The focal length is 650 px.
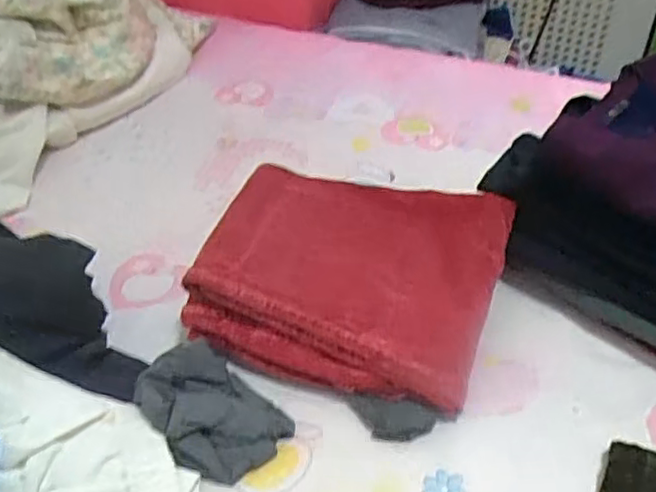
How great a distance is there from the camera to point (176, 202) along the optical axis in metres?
0.937

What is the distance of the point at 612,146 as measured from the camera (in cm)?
70.6

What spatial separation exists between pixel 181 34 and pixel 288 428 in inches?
33.92

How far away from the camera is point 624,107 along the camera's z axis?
2.398ft

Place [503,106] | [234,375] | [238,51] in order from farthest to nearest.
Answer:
[238,51] → [503,106] → [234,375]

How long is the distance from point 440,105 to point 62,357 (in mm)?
718

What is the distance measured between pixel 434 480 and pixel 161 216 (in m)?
0.543

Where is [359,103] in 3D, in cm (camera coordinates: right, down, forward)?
(5.3, -24.1, 109.8)

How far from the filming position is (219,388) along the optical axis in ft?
2.074

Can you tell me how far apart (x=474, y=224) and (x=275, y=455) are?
0.324m

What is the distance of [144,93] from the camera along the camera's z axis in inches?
44.57

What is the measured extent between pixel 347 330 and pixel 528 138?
1.116 feet

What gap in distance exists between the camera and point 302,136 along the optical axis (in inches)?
42.54

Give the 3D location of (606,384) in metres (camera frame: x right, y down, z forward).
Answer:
(0.282, 0.140, 0.656)

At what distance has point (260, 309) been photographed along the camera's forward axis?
650mm

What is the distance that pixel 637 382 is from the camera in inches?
25.82

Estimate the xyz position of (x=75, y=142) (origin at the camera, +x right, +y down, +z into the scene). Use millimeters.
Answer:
(-412, -169, 1058)

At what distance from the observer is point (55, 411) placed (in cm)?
60.2

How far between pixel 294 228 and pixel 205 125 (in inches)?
18.54

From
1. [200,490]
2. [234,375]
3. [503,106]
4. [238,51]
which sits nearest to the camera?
[200,490]

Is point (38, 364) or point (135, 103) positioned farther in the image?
point (135, 103)

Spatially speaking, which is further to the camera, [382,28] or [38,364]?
[382,28]
